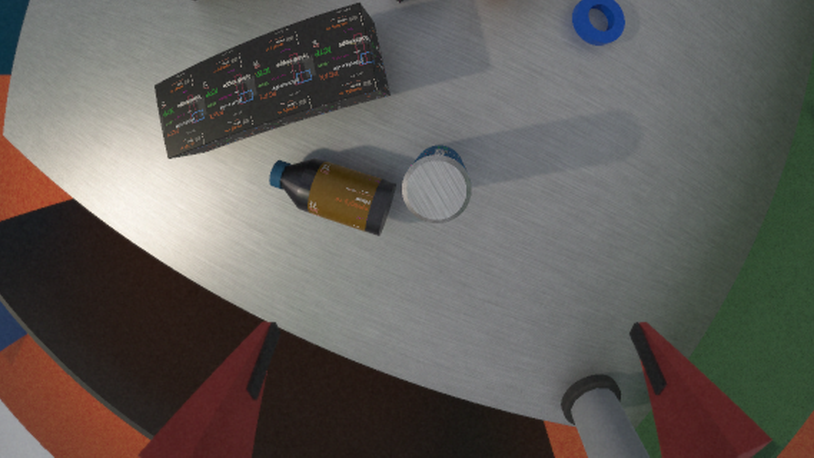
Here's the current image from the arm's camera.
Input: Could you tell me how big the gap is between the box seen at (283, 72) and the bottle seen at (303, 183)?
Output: 1.5 in
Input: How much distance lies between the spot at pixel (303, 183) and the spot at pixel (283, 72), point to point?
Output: 4.4 in
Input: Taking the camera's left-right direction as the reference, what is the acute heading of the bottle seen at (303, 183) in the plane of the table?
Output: 17°
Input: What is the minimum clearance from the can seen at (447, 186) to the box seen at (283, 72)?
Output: 2.8 in
